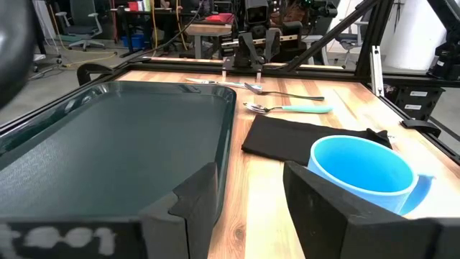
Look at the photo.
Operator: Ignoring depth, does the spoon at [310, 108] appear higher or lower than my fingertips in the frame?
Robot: higher
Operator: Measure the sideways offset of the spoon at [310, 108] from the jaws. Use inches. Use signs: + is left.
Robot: -6.3
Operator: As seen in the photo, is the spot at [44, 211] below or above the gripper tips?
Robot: below
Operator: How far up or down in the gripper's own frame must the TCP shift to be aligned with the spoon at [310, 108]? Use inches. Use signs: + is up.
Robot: -2.7
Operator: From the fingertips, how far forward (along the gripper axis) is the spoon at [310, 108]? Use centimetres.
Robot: 39.1
